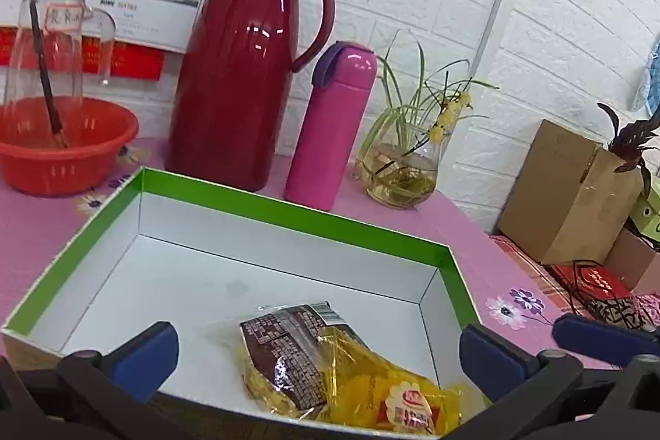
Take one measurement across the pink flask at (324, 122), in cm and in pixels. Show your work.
True span ≈ 6.0 cm
Edges: (304, 116), (356, 133)
Apparent span = √((356 - 304)² + (133 - 116)²) = 55 px
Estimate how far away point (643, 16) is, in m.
0.690
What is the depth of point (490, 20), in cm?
61.0
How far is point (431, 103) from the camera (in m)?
0.619
